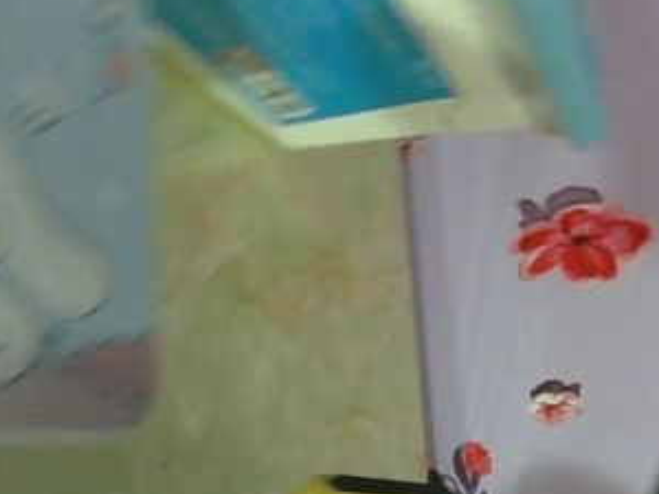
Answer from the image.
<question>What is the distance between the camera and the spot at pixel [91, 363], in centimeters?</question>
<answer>about 21.3 cm</answer>
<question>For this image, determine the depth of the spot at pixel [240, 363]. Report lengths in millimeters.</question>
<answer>about 431 mm</answer>
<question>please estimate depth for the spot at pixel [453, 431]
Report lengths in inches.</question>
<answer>about 29.0 in</answer>
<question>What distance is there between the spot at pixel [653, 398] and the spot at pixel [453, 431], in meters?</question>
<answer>about 0.171 m</answer>
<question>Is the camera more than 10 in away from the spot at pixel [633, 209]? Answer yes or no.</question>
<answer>yes</answer>
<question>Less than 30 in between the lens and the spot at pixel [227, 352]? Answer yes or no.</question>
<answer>yes</answer>
